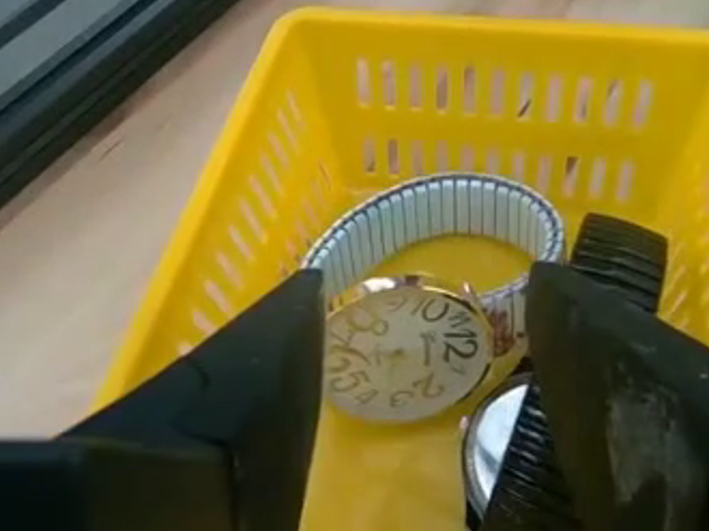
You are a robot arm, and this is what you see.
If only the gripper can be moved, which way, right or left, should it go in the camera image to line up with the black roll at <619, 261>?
right
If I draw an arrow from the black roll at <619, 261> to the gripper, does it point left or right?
left
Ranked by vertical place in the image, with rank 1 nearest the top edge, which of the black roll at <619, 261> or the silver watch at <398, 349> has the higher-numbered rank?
the silver watch
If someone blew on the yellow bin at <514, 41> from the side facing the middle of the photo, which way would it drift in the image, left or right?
right
